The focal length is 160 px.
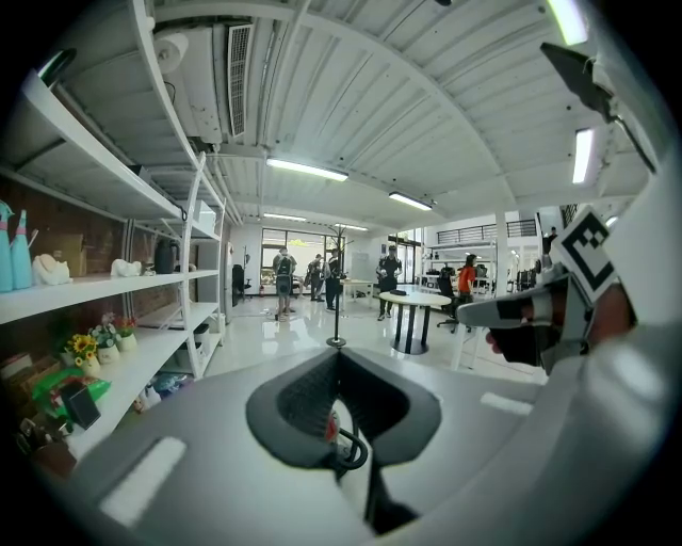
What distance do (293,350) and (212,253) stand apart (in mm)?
2101

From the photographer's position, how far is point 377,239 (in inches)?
219.25

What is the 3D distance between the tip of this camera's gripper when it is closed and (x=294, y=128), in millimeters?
2497

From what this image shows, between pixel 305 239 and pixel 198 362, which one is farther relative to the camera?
pixel 305 239

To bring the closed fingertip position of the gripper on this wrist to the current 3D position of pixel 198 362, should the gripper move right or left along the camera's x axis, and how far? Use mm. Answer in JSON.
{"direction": "left", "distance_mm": 1151}

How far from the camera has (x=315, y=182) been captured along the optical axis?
3.06 meters

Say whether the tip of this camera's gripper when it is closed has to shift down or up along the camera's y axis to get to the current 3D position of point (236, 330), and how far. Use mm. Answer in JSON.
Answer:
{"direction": "down", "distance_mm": 884}

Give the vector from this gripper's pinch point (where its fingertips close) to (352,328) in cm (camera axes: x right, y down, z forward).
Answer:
(22.4, 94.3, 270.5)

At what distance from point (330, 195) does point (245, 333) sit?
3.40 meters

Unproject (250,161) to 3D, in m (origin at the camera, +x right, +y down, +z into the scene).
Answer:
(-1.510, -1.923, 2.237)

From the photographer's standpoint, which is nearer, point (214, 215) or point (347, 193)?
point (214, 215)

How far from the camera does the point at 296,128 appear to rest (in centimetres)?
161.7

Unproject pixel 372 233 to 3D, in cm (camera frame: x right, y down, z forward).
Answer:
(113.8, -140.2, 539.3)

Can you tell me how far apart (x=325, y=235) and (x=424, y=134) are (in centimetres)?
444.7

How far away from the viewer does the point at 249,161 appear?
2.23 meters

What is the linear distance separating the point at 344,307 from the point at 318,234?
9.165 ft

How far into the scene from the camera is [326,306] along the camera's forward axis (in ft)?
14.87

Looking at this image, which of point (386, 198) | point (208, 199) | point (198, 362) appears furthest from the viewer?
point (386, 198)

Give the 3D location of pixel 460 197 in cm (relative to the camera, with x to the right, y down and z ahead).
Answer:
(281.6, -176.2, 302.4)

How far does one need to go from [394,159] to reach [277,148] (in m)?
1.81

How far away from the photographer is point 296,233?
543.6 centimetres

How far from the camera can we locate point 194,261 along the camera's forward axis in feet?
7.20

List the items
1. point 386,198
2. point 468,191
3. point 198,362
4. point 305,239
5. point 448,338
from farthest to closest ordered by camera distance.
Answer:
point 305,239 → point 386,198 → point 468,191 → point 448,338 → point 198,362

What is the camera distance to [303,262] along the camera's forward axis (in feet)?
18.24

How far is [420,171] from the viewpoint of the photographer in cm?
237.8

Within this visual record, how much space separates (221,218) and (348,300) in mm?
4542

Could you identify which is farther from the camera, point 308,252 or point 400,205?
point 308,252
